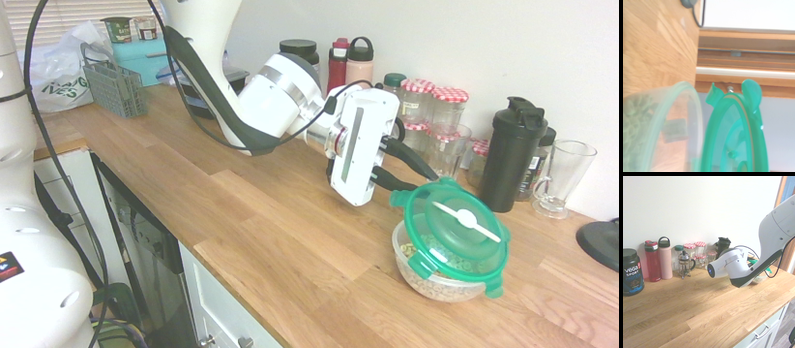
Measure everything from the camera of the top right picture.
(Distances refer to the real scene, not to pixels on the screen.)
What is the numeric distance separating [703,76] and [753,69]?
1.369 feet

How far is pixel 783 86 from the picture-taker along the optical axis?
1.720m

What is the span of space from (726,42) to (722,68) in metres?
0.223

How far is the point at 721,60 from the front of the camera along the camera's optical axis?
158.9 centimetres

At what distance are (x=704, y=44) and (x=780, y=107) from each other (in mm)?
782

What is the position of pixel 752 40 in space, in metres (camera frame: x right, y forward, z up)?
(0.298, 1.476, 0.308)

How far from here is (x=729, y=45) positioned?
5.033ft

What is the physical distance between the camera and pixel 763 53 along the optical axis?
1.583m

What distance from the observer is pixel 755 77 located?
1.738 meters

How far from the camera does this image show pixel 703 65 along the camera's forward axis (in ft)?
5.228

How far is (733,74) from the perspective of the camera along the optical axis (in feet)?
5.679

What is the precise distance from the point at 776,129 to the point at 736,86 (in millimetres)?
469

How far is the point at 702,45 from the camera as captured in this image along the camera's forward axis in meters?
1.570

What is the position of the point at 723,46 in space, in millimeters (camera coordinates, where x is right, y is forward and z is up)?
(102, 1556, 285)

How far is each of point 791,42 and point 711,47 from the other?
557 millimetres

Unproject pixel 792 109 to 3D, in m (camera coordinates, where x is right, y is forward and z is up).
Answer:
(0.665, 1.711, -0.190)

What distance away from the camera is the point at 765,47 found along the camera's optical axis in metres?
1.529

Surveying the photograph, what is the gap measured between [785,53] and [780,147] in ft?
2.380
